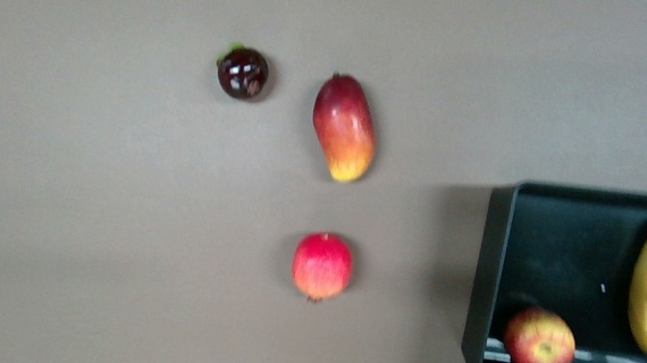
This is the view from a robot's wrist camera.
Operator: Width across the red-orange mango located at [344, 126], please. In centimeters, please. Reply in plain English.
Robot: The physical width of the red-orange mango located at [344, 126] comes out to 6.5 cm.
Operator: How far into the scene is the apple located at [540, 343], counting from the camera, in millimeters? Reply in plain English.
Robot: From where the picture was taken, the apple located at [540, 343] is about 495 mm away.
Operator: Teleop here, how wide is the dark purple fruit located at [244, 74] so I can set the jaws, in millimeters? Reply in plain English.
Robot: The dark purple fruit located at [244, 74] is approximately 60 mm in width.
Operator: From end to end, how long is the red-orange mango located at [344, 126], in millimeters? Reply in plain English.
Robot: From one end to the other, the red-orange mango located at [344, 126] is roughly 121 mm.
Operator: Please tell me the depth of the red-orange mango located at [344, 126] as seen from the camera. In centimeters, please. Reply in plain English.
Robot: The range from the camera to the red-orange mango located at [344, 126] is 49.6 cm.
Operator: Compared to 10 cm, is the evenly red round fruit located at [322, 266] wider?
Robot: nope
